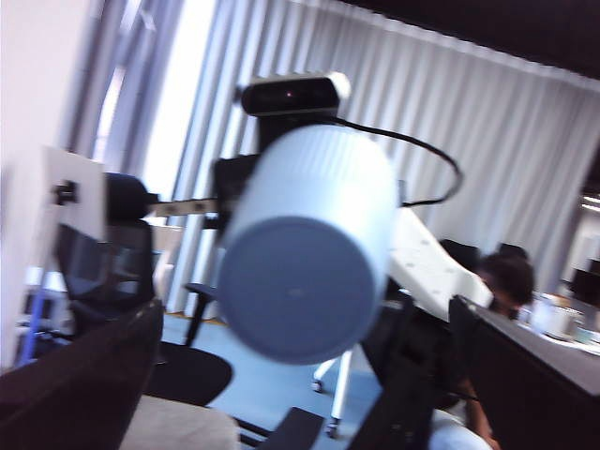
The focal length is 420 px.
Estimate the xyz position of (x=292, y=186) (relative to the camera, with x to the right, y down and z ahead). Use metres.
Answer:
(-0.006, -0.015, 0.162)

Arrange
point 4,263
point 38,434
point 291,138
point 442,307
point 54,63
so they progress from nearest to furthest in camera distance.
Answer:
point 38,434
point 291,138
point 442,307
point 4,263
point 54,63

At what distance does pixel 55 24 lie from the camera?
1.575 meters

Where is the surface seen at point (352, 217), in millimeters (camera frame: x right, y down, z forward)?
(16, -3, 150)

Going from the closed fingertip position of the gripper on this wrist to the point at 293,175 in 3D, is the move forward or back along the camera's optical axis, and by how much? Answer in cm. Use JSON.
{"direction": "forward", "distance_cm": 3.7}

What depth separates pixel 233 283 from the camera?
5.80 inches

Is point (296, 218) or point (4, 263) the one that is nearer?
point (296, 218)

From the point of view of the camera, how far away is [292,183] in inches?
6.44

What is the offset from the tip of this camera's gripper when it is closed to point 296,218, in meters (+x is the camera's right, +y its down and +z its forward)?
(-0.003, -0.029, 0.009)

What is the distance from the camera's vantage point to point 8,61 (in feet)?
4.373

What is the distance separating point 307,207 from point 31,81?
5.529 ft

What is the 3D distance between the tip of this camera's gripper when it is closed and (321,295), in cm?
1.4

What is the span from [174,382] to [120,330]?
1752mm

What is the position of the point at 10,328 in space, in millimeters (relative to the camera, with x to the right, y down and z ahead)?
(-1000, 348, 1440)

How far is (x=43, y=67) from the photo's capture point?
1.525m

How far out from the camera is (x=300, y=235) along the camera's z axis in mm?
143

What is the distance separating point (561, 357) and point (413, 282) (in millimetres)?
418

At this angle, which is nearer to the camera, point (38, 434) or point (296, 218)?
point (38, 434)

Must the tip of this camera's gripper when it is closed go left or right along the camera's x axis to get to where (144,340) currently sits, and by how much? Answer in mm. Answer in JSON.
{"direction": "left", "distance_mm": 44}

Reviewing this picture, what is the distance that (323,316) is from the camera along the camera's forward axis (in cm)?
14.6

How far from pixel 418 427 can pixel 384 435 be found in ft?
0.155

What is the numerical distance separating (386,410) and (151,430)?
505 mm

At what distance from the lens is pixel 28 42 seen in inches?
56.56

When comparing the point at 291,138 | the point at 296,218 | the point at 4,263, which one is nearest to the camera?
the point at 296,218

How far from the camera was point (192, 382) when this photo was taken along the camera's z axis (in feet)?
5.612

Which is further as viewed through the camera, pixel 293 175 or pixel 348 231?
pixel 293 175

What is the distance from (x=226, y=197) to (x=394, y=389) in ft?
1.215
